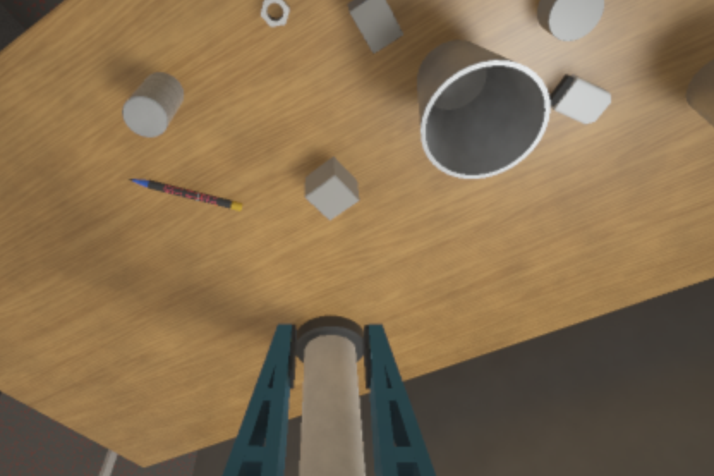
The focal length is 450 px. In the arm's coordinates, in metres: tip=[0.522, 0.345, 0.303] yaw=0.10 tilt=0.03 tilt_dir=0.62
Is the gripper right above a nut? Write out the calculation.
Nut: at (275, 19)
Going straight down, the gripper lands at: (324, 54)
Error right in the picture ≈ -0.037 m
Error up in the picture ≈ 0.027 m
Picture right, in the arm's axes = (cos(yaw), sin(yaw)) = (cos(0.10), sin(0.10)) = (0.995, 0.100)
Picture up, in the arm's axes = (-sin(yaw), cos(yaw)) = (-0.100, 0.995)
Move = error right · picture right + error up · picture up = -0.037 · (0.995, 0.100) + 0.027 · (-0.100, 0.995) = (-0.040, 0.023) m
Goal = tip + move = (0.522, 0.345) + (-0.040, 0.023) = (0.482, 0.368) m
Length of the move = √((-0.040)² + 0.023²) = 0.046 m
Lined up (within 0.02 m)? 0.046 ≥ 0.02, so no
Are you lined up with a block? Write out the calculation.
Block: at (375, 19)
Going straight down, the gripper lands at: (324, 54)
Error right in the picture ≈ 0.036 m
Error up in the picture ≈ 0.032 m
Picture right, in the arm's axes = (cos(yaw), sin(yaw)) = (cos(0.10), sin(0.10)) = (0.995, 0.100)
Picture up, in the arm's axes = (-sin(yaw), cos(yaw)) = (-0.100, 0.995)
Move = error right · picture right + error up · picture up = 0.036 · (0.995, 0.100) + 0.032 · (-0.100, 0.995) = (0.033, 0.035) m
Goal = tip + move = (0.522, 0.345) + (0.033, 0.035) = (0.555, 0.380) m
Length of the move = √(0.033² + 0.035²) = 0.048 m
Lined up (within 0.02 m)? 0.048 ≥ 0.02, so no
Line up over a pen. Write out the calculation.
Pen: at (189, 195)
Going straight down, the gripper lands at: (324, 54)
Error right in the picture ≈ -0.131 m
Error up in the picture ≈ -0.130 m
Picture right, in the arm's axes = (cos(yaw), sin(yaw)) = (cos(0.10), sin(0.10)) = (0.995, 0.100)
Picture up, in the arm's axes = (-sin(yaw), cos(yaw)) = (-0.100, 0.995)
Move = error right · picture right + error up · picture up = -0.131 · (0.995, 0.100) + (-0.130) · (-0.100, 0.995) = (-0.117, -0.142) m
Goal = tip + move = (0.522, 0.345) + (-0.117, -0.142) = (0.405, 0.203) m
Length of the move = √((-0.117)² + (-0.142)²) = 0.184 m
Lined up to begin with (within 0.02 m)? 0.184 ≥ 0.02, so no
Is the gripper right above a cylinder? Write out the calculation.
Cylinder: at (153, 105)
Going straight down, the gripper lands at: (324, 54)
Error right in the picture ≈ -0.126 m
Error up in the picture ≈ -0.021 m
Picture right, in the arm's axes = (cos(yaw), sin(yaw)) = (cos(0.10), sin(0.10)) = (0.995, 0.100)
Picture up, in the arm's axes = (-sin(yaw), cos(yaw)) = (-0.100, 0.995)
Move = error right · picture right + error up · picture up = -0.126 · (0.995, 0.100) + (-0.021) · (-0.100, 0.995) = (-0.123, -0.033) m
Goal = tip + move = (0.522, 0.345) + (-0.123, -0.033) = (0.399, 0.312) m
Length of the move = √((-0.123)² + (-0.033)²) = 0.127 m
Lined up (within 0.02 m)? 0.127 ≥ 0.02, so no
